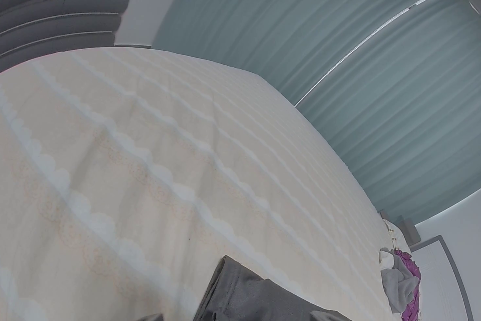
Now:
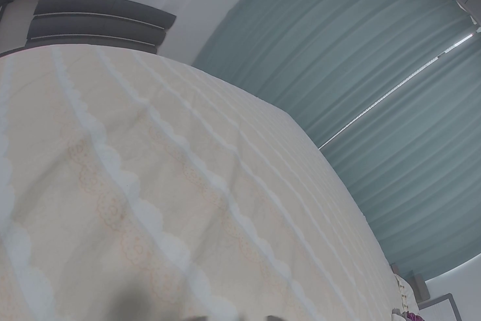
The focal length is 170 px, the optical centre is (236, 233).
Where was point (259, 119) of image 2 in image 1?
[230, 88]
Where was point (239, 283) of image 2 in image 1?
[231, 211]
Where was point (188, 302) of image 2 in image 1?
[199, 222]
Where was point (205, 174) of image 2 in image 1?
[193, 142]
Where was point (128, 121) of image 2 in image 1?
[126, 112]
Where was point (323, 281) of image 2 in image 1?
[300, 214]
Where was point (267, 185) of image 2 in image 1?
[243, 144]
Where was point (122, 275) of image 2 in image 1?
[155, 209]
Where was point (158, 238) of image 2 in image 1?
[172, 186]
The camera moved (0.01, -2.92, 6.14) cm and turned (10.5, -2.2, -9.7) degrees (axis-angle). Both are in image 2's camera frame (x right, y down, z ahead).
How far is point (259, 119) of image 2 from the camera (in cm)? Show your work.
Same point in image 1: (230, 88)
Lens distortion: too large to triangulate
Estimated depth ≈ 40.0 cm
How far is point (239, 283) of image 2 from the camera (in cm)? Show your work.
Same point in image 1: (231, 211)
Lens distortion: small
With the camera's turn undone = (231, 211) rotated by (-10.5, 2.2, 9.7) degrees = (239, 242)
Disparity in y = 242 - 283 = -41 px
Pixels from centre = 242 - 233 = 9 px
Depth = (focal length · move down - pixels from centre · move ahead) / disparity = (170 · (-2.92) - 9 · 6.14) / (-41) = (-496.4 - 55.26) / (-41) = -551.66 / (-41) = 13.5 cm
